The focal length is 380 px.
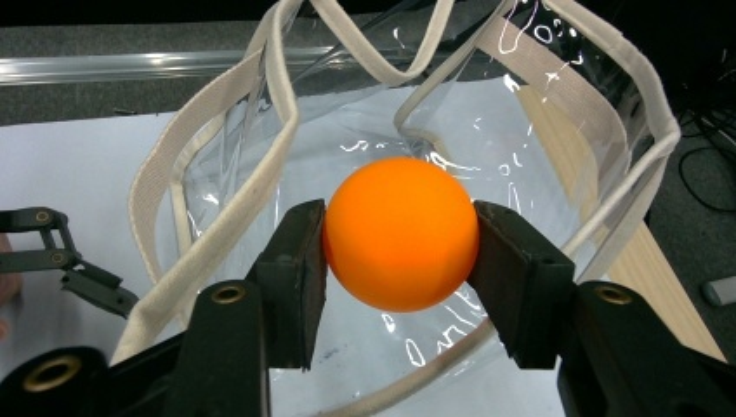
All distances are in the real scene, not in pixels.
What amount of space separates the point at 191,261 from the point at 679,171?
1655 millimetres

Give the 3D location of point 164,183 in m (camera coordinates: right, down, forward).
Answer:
(-0.084, -0.010, 0.155)

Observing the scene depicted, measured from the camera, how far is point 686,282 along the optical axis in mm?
1117

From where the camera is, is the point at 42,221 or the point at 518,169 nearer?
the point at 42,221

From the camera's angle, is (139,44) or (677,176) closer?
(139,44)

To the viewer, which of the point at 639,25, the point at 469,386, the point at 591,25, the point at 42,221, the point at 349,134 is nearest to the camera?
the point at 42,221

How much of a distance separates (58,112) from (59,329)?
104.8 centimetres

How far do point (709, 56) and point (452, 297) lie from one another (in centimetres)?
137.5

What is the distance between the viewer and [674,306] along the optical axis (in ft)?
1.211

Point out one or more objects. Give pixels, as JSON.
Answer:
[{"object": "orange ball", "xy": [401, 235]}]

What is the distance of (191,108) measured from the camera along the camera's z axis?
16.2cm

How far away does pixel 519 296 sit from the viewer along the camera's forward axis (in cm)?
7.2

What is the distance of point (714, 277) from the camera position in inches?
44.81

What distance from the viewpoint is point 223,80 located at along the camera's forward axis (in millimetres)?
175

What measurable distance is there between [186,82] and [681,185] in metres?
1.641

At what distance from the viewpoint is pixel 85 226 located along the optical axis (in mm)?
289

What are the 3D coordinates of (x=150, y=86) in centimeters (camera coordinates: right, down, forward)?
(-63.7, -35.7, 109.9)

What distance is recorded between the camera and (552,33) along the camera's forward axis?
258 millimetres
